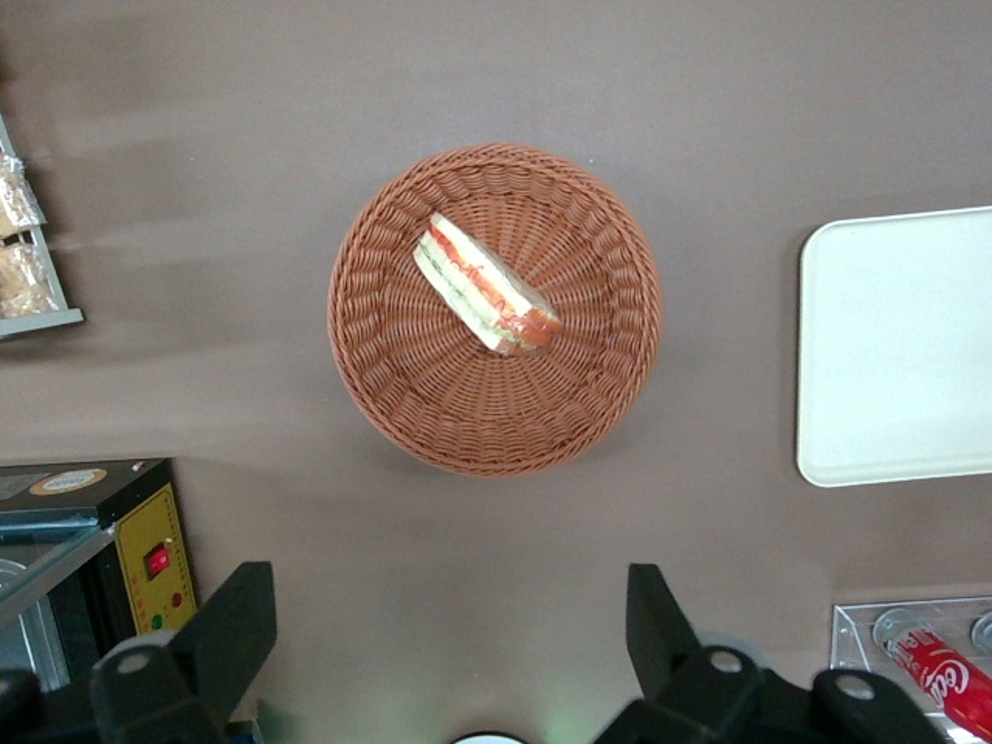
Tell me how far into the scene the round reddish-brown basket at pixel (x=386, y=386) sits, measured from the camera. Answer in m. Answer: 0.57 m
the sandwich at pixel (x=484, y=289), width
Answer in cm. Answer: 6 cm
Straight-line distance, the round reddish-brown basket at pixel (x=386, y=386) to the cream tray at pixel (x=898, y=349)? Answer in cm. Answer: 50 cm
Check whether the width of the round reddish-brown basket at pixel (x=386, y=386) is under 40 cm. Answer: yes
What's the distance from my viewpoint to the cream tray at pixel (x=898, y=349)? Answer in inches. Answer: 23 in
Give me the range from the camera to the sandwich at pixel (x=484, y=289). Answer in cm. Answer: 47 cm
